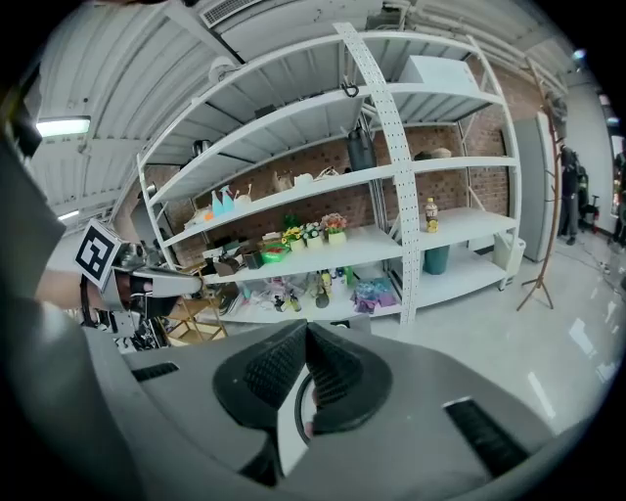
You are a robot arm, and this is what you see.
Of point (224,244) and point (335,275), the more distant from the viewpoint is point (224,244).
The image puts point (288,303) at a depth of 116 cm.
The z-distance from the camera to point (309,128) is 80 cm.
When point (178,224) and point (248,296) are compared by camera distance, the farther is point (178,224).
Going straight from point (248,296) to point (261,220) covers 78 cm.
